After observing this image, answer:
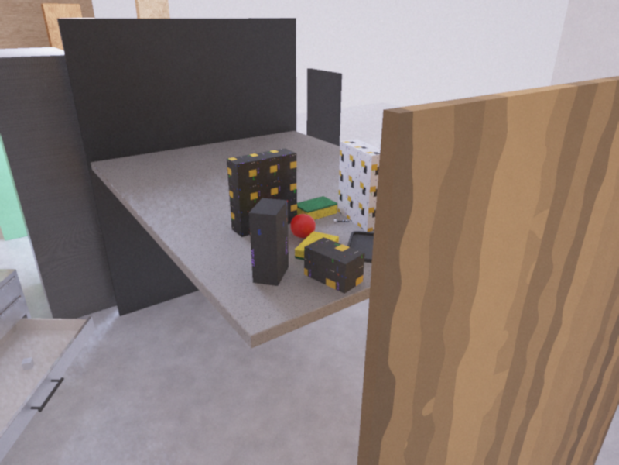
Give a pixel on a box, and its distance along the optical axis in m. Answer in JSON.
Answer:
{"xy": [333, 264], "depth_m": 0.956}

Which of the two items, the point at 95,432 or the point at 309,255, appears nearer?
the point at 309,255

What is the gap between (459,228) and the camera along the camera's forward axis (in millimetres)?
509

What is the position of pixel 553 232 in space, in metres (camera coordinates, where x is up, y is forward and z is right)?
(-0.001, 0.651, 0.346)

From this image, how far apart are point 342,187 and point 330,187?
245 mm

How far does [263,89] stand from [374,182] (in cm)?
112.9

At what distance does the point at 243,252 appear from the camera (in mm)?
1128

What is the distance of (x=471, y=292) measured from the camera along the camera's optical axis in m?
0.58

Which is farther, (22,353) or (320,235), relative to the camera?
(22,353)

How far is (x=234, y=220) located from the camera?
1.21 m

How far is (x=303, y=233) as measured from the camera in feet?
3.84

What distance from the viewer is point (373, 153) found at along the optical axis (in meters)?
1.16

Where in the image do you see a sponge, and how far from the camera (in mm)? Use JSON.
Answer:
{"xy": [317, 207], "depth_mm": 1303}

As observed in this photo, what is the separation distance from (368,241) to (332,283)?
0.790ft

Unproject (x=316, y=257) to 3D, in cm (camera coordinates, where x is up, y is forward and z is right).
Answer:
(-5.4, 98.5, 1.6)

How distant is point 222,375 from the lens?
1.76 meters

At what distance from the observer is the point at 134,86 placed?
1781 millimetres

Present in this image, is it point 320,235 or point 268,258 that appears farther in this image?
point 320,235

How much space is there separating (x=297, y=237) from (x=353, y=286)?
27.3 cm
